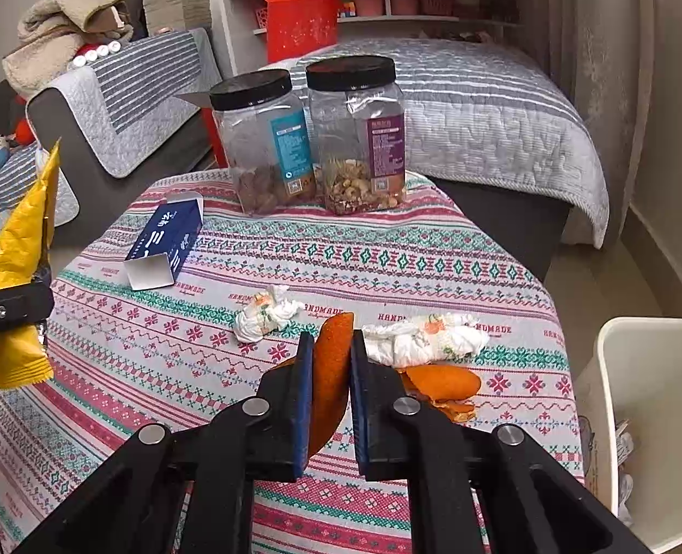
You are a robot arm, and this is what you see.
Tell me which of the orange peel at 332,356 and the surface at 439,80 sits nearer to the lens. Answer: the orange peel at 332,356
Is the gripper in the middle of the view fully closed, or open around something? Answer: Slightly open, around an orange piece
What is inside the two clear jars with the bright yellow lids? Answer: The jars' lids are black, not yellow, and they hold what look like nuts or dried snacks.
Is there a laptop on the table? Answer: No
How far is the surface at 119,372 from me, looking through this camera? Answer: about 252 millimetres
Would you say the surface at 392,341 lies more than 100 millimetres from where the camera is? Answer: yes
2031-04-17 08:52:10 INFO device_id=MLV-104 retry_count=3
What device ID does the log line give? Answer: MLV-104
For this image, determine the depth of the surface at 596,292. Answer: about 564 millimetres
